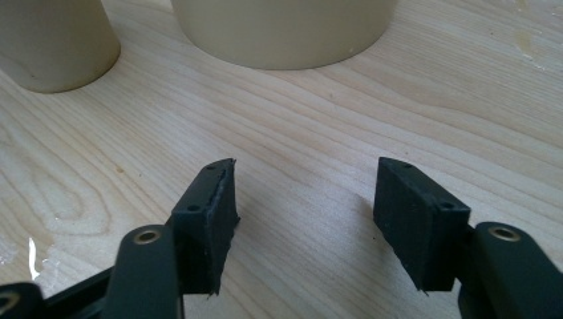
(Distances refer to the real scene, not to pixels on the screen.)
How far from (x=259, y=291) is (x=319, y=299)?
2.0cm

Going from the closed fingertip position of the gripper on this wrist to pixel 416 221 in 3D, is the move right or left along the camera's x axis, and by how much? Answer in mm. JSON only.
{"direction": "right", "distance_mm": 24}

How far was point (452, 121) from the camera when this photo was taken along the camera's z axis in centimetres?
13.1

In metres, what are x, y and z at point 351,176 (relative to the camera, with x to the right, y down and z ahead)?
(0.028, 0.007, 0.117)

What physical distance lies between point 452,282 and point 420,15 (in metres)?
0.162

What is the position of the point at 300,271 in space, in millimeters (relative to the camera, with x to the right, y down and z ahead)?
(7, 38, 98)

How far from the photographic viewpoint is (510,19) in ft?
0.557

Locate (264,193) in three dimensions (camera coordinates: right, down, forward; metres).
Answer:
(-0.006, 0.013, 0.113)

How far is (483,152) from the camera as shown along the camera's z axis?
123 millimetres

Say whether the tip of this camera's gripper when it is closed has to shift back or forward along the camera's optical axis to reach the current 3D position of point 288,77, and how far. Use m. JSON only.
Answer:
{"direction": "forward", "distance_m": 0.033}

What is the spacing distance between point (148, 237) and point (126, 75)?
0.379 feet

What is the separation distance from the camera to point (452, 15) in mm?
173

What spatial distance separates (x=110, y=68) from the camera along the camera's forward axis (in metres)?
0.150

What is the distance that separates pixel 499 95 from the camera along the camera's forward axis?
0.457 feet

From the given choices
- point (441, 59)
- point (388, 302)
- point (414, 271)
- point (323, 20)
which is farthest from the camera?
point (441, 59)

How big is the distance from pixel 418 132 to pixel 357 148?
0.030m

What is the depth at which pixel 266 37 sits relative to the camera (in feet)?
0.441

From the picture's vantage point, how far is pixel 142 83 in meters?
0.144

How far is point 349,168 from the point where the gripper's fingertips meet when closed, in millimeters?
21

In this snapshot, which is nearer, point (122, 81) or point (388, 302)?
point (388, 302)

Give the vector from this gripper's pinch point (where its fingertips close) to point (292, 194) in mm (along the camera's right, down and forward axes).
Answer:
(-4, 7, 0)

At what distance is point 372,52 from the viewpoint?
15.5cm

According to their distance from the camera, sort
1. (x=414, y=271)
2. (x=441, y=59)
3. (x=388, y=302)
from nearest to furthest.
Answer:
(x=414, y=271)
(x=388, y=302)
(x=441, y=59)

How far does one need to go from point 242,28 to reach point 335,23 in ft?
0.141

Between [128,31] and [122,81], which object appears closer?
[122,81]

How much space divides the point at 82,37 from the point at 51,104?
3.6 cm

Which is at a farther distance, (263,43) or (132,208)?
(263,43)
